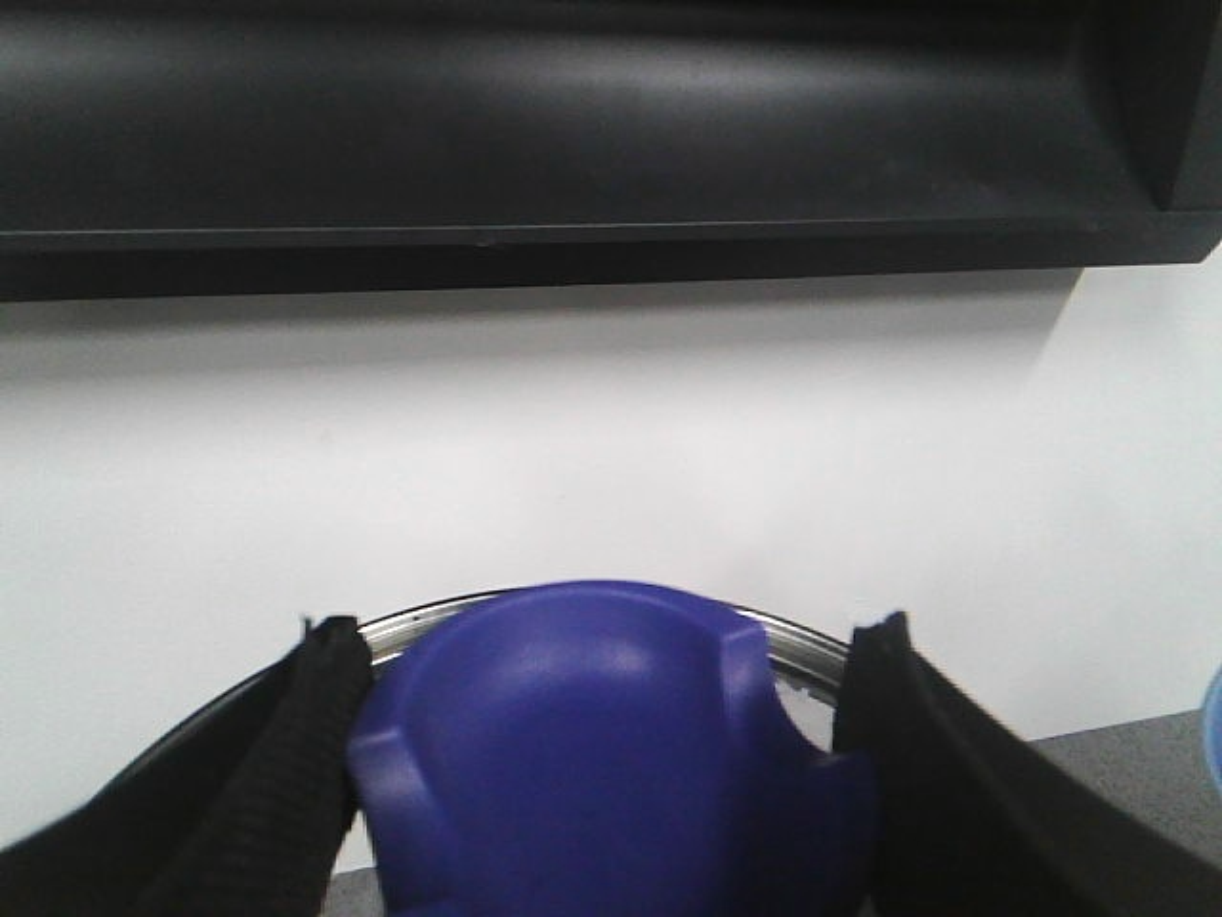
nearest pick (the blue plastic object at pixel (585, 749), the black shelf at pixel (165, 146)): the blue plastic object
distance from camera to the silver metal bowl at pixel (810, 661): 0.17 m
